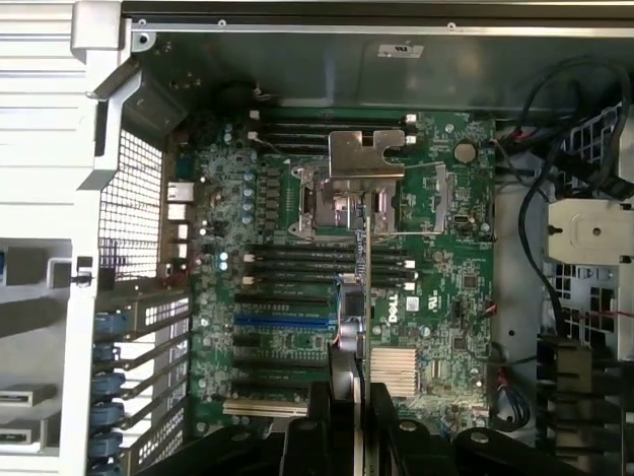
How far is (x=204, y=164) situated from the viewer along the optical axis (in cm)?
39.1

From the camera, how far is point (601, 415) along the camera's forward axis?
0.289 m

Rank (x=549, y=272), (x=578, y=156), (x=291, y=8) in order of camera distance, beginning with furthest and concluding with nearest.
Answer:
(x=549, y=272) > (x=578, y=156) > (x=291, y=8)

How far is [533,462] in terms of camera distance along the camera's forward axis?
0.083m

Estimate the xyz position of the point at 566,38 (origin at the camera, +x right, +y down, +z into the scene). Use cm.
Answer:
(15.7, -12.6, 25.0)

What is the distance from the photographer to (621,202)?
0.291 meters

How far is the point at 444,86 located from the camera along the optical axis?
33.4 cm

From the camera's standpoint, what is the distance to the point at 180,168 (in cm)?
38.8

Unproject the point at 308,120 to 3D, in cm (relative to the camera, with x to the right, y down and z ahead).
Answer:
(-0.8, -11.3, 38.4)

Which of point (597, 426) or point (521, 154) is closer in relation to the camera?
point (597, 426)

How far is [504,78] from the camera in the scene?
0.314 meters

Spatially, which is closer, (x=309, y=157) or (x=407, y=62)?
(x=407, y=62)

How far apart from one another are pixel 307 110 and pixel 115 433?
307 millimetres

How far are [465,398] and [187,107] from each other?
36.3 centimetres

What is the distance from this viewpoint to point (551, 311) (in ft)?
1.217

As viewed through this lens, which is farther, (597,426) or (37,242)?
(37,242)

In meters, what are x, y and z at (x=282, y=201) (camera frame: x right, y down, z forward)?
(-0.033, -0.035, 0.385)

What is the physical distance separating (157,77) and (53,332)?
29.2 cm

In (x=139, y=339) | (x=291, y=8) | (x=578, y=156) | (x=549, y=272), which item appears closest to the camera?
(x=291, y=8)

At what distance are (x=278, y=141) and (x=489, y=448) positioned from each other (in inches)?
13.20

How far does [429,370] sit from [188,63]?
1.099 ft

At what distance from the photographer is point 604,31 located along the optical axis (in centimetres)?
24.6

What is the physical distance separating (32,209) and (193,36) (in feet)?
0.956
